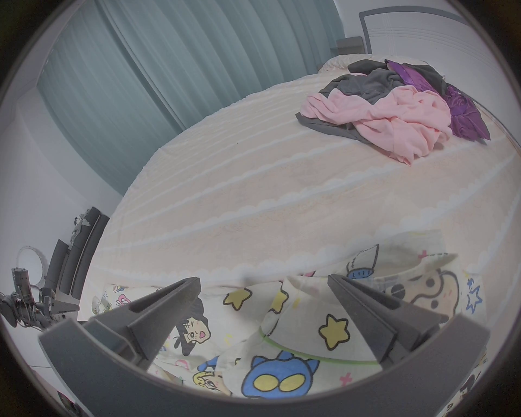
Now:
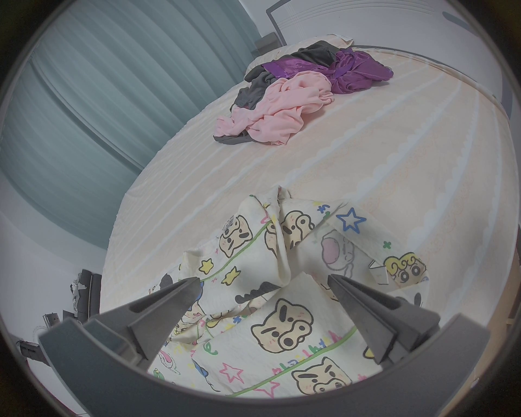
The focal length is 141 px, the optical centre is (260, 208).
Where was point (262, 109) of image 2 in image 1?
[391, 109]
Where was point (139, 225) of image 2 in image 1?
[165, 188]
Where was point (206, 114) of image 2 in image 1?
[275, 93]
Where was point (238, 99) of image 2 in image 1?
[342, 84]
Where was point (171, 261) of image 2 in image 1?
[203, 265]
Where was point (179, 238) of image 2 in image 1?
[226, 236]
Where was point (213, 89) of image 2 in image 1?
[283, 72]
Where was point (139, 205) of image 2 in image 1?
[171, 165]
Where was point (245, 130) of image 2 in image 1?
[352, 123]
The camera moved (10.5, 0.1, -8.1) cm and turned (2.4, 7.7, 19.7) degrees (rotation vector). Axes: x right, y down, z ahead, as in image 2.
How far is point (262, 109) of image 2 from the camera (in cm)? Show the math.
Same point in image 1: (391, 109)
Lens distortion: too large to triangulate
Depth ≈ 22.9 cm
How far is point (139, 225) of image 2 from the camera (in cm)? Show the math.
Same point in image 1: (165, 188)
Lens distortion: too large to triangulate
Depth ≈ 41.0 cm
